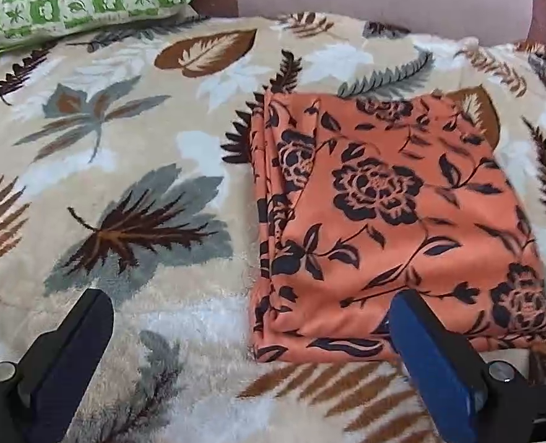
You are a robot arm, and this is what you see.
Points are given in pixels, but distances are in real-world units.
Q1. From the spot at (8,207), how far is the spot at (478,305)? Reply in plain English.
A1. Estimated: 40.1 centimetres.

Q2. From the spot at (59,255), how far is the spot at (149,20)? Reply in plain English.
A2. Estimated: 42.2 centimetres.

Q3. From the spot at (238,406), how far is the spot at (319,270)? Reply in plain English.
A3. Estimated: 10.5 centimetres.

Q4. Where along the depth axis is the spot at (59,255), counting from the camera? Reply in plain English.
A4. Roughly 27.6 centimetres.

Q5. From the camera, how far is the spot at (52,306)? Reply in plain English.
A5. 24.6 centimetres.

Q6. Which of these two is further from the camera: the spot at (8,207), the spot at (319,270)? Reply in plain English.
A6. The spot at (8,207), I'd say.

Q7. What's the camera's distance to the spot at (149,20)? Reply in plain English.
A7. The depth is 51.7 centimetres.

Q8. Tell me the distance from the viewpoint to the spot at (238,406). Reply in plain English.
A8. Roughly 22.6 centimetres.

